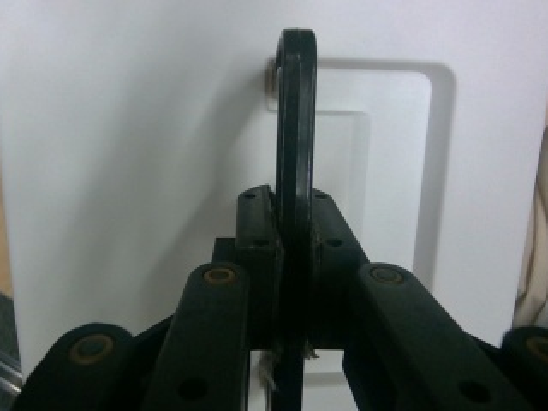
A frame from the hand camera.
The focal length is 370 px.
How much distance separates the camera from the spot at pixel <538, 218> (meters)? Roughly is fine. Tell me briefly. About 0.38 m from the camera.
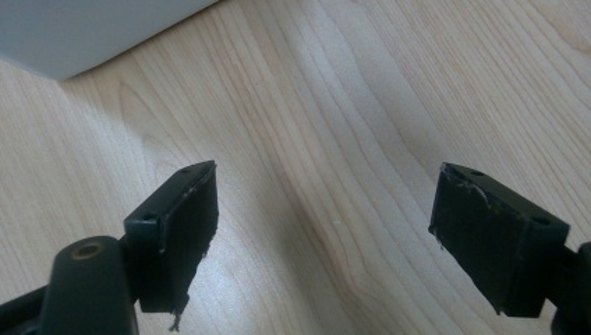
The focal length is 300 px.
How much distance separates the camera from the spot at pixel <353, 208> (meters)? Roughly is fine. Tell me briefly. About 0.15 m from the camera.
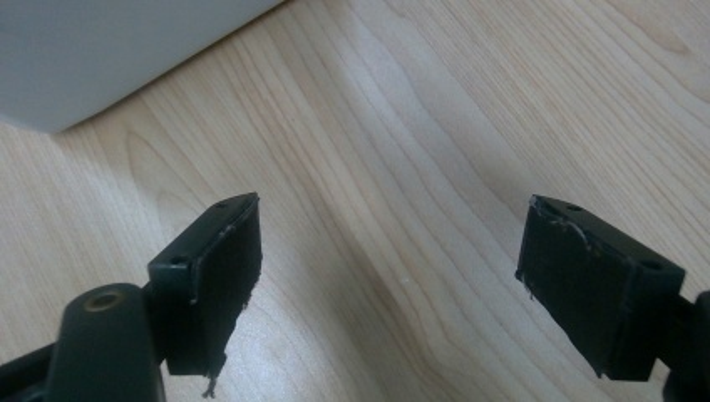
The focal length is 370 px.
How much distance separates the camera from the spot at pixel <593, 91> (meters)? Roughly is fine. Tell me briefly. About 0.16 m from the camera.
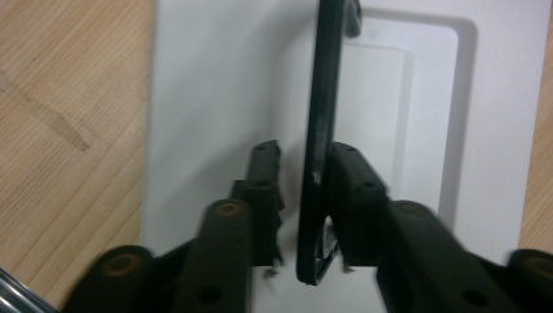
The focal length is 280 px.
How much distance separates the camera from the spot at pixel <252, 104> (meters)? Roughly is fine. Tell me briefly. About 0.14 m from the camera.
